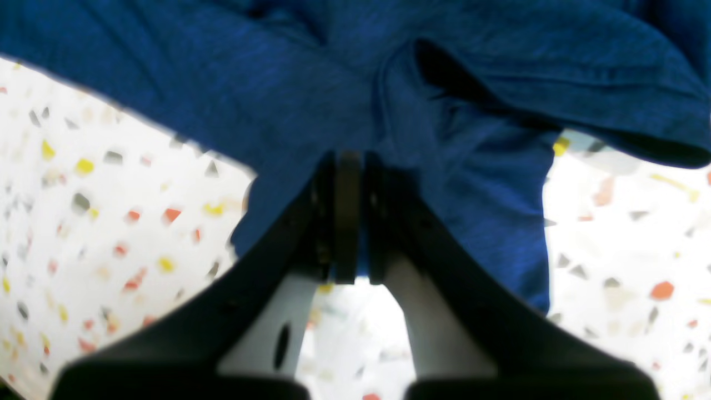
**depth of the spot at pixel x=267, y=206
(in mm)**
158

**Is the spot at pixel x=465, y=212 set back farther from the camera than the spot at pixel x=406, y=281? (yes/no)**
yes

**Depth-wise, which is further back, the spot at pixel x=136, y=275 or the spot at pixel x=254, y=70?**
spot at pixel x=136, y=275

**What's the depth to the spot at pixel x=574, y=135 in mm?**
144

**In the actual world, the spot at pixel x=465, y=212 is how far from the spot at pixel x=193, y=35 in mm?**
148

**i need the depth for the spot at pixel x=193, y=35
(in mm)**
139

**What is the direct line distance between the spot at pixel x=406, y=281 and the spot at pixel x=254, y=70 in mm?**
116

